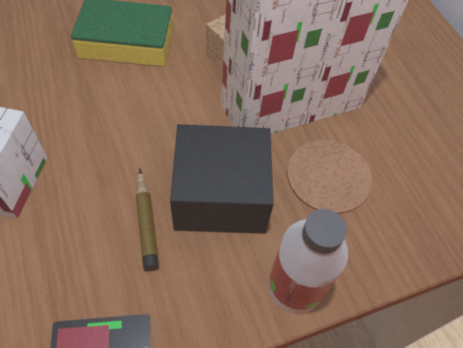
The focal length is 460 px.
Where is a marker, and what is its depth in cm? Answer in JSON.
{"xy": [146, 226], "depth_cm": 45.0}
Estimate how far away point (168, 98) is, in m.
0.556
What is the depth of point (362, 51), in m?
0.471
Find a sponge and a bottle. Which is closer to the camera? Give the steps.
Sponge: pixel (123, 32), depth ≈ 55.9 cm
Bottle: pixel (308, 262), depth ≈ 34.3 cm
Depths: 34.3 < 55.9
Closer to the camera: bottle
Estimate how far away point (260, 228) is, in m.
0.457
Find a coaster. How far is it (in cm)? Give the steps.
Position in the image: (329, 176)
Edge pixels: (287, 169), (371, 182)
Size in pixels = sqrt((371 - 287)^2 + (182 - 169)^2) = 85 px
Actual size ≈ 9.3 cm
Distance = focal length * actual size / size in pixels = 460 * 9.3 / 85 = 50.3 cm
